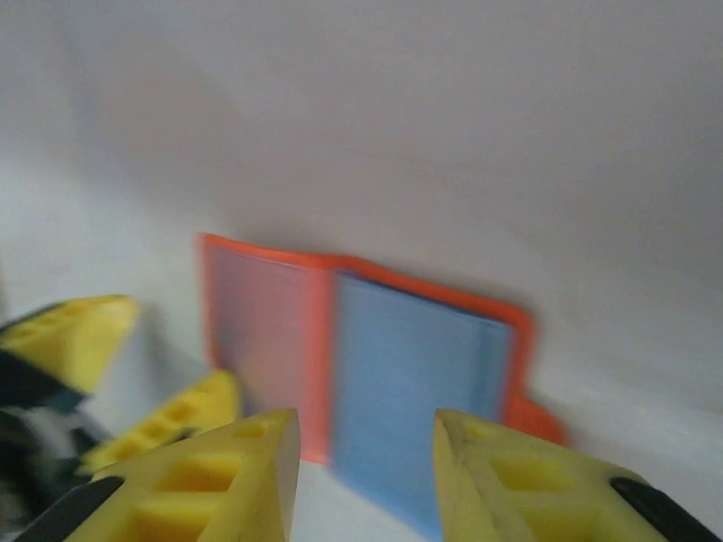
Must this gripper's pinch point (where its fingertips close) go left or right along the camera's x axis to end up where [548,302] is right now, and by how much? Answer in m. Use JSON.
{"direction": "right", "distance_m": 0.054}

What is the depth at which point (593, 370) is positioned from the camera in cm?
12.7

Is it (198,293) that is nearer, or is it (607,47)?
(607,47)

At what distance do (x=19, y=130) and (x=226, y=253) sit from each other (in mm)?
289

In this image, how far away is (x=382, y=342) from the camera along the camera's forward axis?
6.66 inches

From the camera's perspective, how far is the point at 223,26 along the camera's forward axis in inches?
7.32

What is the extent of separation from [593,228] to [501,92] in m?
0.046

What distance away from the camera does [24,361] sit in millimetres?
227

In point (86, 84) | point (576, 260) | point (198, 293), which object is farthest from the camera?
point (86, 84)

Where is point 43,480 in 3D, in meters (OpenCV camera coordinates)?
(-0.136, 0.091, 0.190)

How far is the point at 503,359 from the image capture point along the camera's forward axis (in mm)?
142

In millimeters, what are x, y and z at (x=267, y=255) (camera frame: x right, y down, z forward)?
(-38, -6, 182)

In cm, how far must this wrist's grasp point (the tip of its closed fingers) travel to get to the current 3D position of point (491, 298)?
6.7

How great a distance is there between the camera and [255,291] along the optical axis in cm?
19.1

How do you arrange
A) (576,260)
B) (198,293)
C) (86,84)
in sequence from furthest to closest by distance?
(86,84) > (198,293) > (576,260)

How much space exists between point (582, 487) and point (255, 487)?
0.046m

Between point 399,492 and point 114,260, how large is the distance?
0.242 metres

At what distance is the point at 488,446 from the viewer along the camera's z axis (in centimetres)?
7.3

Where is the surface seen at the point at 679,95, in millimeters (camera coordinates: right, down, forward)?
(74, -40, 101)

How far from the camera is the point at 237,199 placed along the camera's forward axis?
207mm

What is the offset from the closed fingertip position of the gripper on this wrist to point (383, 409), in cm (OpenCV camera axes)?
(0.8, 2.2, 8.4)

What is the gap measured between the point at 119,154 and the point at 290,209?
147 mm

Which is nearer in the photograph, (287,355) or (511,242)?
(511,242)

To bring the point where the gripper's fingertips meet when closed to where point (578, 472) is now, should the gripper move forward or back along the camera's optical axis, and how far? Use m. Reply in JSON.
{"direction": "back", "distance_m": 0.029}

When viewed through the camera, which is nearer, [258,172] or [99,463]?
[99,463]

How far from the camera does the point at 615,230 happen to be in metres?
0.116
